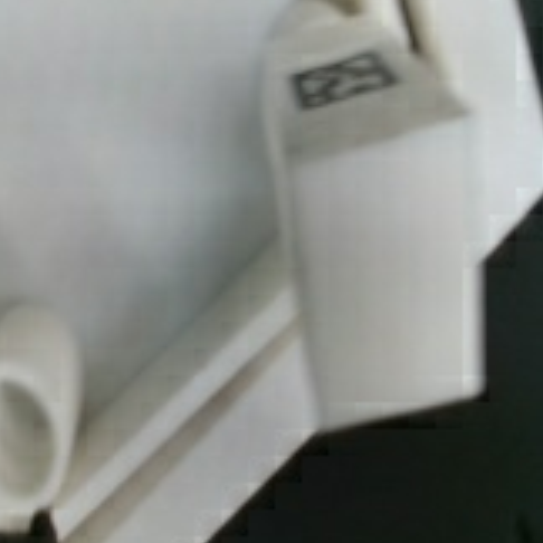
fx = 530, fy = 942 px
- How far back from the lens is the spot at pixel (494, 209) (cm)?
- Close to 15.8 centimetres.
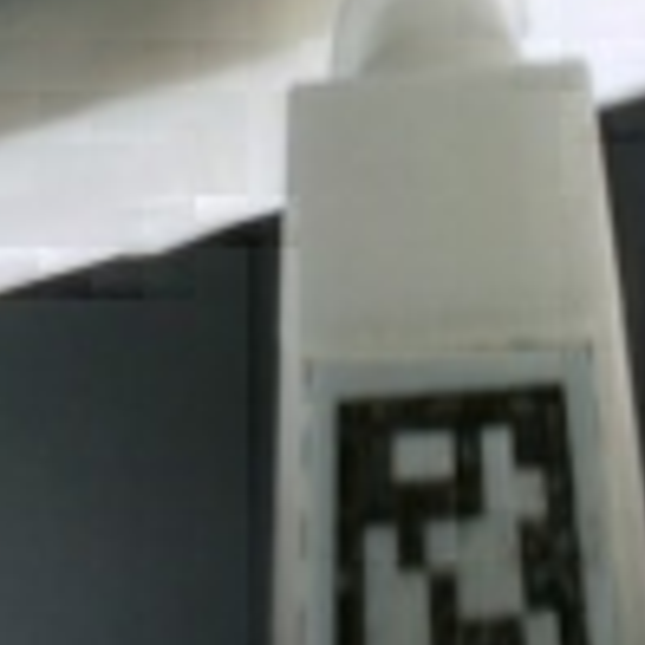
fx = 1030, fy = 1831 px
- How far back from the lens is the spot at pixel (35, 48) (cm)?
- Close to 20.5 centimetres.
